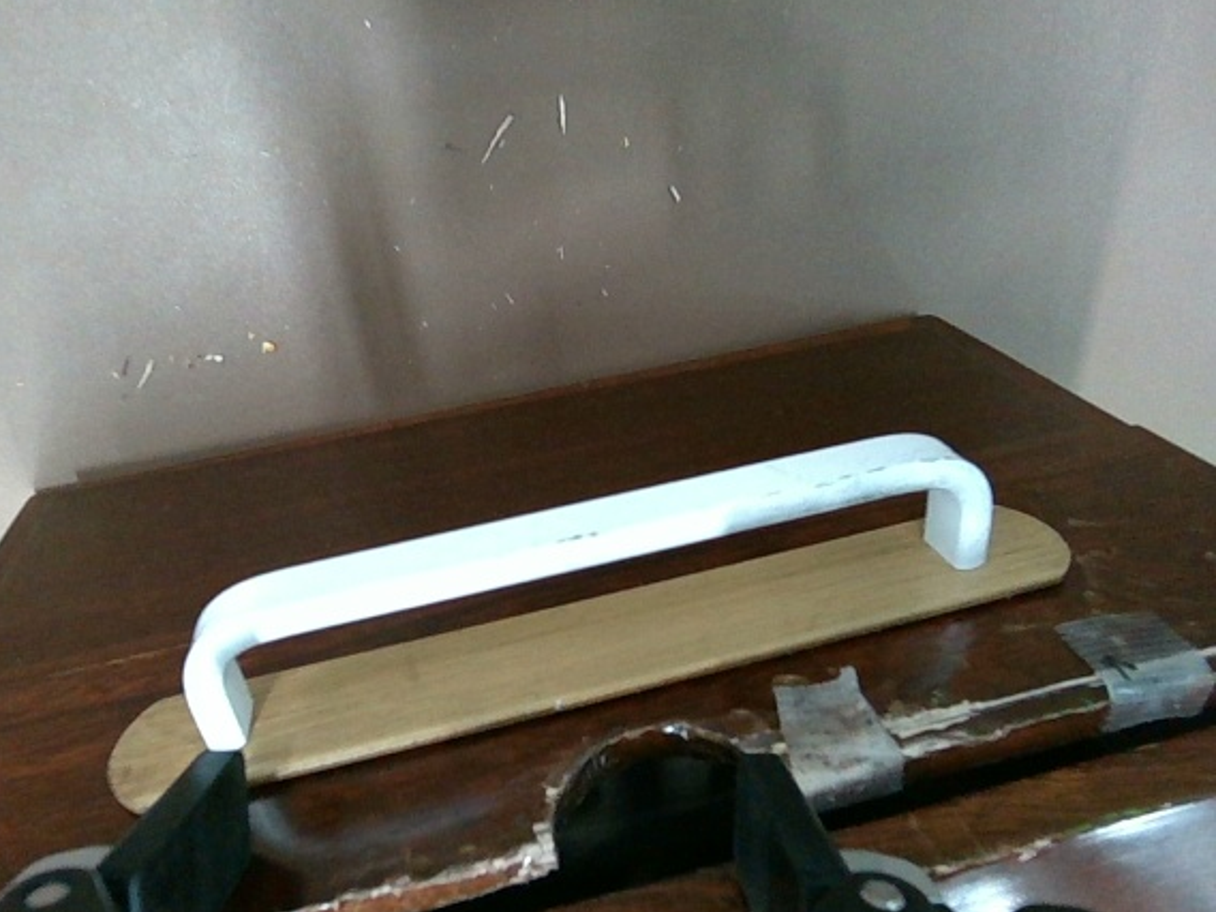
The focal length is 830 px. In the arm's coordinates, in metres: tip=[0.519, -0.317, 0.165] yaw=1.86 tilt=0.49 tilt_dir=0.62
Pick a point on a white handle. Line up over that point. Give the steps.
White handle: at (339, 589)
Where the gripper would land: (485, 794)
Gap right in the image: about -0.023 m
Gap up in the image: about 0.042 m
Image right, in the arm's axes = (cos(yaw), sin(yaw)) = (cos(1.86), sin(1.86)) = (-0.285, 0.958)
Image up, in the arm's axes = (-sin(yaw), cos(yaw)) = (-0.958, -0.285)
Move = gap right * image right + gap up * image up = -0.023 * (-0.285, 0.958) + 0.042 * (-0.958, -0.285) = (-0.034, -0.034) m
New position = tip + move = (0.519, -0.317) + (-0.034, -0.034) = (0.485, -0.351) m
Length of the move = sqrt((-0.034)^2 + (-0.034)^2) = 0.048 m
Lined up before the move (within 0.02 m)? 0.048 >= 0.02, so no
